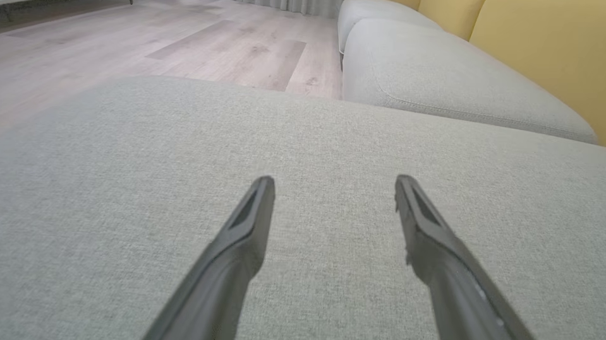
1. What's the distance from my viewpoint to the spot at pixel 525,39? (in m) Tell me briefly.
Relative to the camera, the spot at pixel 525,39 sits at a depth of 1.012 meters.
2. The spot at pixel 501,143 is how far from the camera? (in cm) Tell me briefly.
In camera coordinates, the spot at pixel 501,143 has a depth of 38.8 centimeters.
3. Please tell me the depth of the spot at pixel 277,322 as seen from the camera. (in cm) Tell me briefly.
The depth of the spot at pixel 277,322 is 18.2 centimeters.
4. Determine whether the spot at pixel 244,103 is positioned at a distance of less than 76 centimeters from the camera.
yes
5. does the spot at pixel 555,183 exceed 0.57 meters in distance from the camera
no
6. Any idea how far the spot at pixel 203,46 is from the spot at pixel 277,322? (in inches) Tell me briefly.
Straight-line distance, the spot at pixel 203,46 to the spot at pixel 277,322: 76.4 inches.
